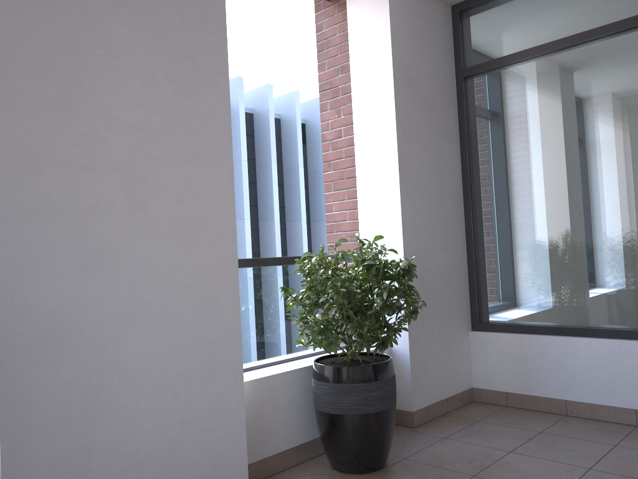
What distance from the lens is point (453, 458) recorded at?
9.48 ft

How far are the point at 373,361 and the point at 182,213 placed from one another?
1.27m

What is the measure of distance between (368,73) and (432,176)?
811 mm

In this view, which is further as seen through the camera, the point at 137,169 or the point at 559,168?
the point at 559,168

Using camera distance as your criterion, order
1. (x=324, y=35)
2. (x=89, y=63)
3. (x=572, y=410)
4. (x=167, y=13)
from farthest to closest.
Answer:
(x=324, y=35)
(x=572, y=410)
(x=167, y=13)
(x=89, y=63)

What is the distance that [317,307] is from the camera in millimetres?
2795

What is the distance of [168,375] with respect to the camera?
7.37 ft

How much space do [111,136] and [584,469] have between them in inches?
103

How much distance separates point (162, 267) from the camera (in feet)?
7.41

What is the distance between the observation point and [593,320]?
136 inches

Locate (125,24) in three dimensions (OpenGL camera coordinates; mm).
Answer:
(-773, 857, -2206)

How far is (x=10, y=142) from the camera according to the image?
1.88m

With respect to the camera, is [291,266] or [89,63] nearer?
[89,63]

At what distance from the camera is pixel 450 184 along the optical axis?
3931 millimetres

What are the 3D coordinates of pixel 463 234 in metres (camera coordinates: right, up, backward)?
(1.05, 0.03, -4.02)

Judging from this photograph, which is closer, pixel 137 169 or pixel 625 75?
pixel 137 169

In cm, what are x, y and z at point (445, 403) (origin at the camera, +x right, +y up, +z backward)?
(85, -110, -371)

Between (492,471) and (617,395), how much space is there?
1.14 metres

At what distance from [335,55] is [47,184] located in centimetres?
244

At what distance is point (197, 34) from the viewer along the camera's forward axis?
8.04ft

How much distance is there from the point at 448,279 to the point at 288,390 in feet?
4.90

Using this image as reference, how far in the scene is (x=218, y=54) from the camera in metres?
2.53

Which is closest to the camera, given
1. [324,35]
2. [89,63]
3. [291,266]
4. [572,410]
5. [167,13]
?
[89,63]
